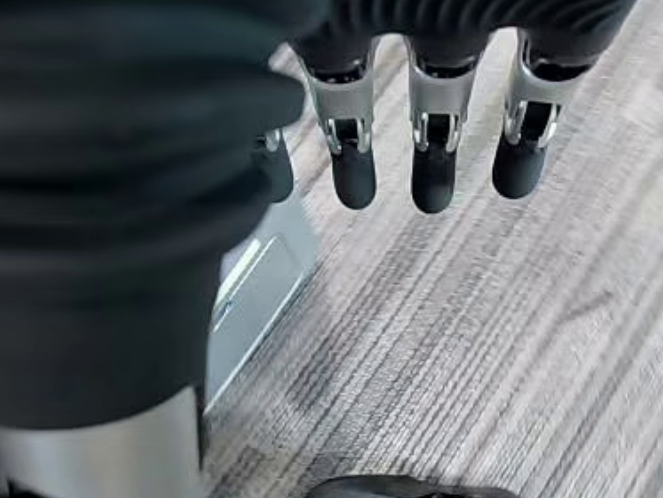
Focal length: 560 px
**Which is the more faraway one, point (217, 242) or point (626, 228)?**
Point (626, 228) is farther.

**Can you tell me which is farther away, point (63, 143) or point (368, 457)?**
Looks like point (368, 457).

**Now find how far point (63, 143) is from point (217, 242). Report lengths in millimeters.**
Approximately 21 mm.

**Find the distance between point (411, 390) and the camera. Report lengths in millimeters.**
The depth is 457 mm.

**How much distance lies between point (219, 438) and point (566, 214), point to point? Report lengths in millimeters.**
roughly 359 mm

